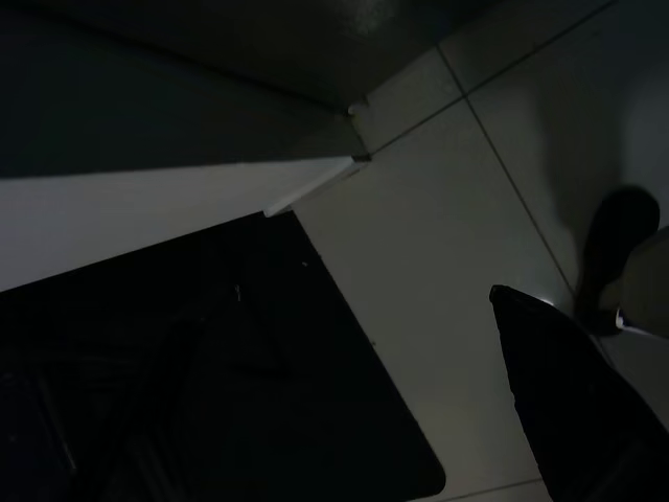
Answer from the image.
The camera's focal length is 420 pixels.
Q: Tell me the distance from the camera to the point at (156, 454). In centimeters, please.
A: 6.8
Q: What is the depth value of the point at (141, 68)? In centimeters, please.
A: 22.4
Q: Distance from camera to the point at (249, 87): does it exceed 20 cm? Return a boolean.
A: True
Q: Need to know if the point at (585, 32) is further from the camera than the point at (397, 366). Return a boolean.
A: False
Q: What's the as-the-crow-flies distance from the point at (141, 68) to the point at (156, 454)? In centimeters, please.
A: 21.8
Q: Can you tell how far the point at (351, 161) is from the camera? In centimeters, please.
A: 54.7
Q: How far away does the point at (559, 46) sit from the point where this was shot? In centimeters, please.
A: 51.9
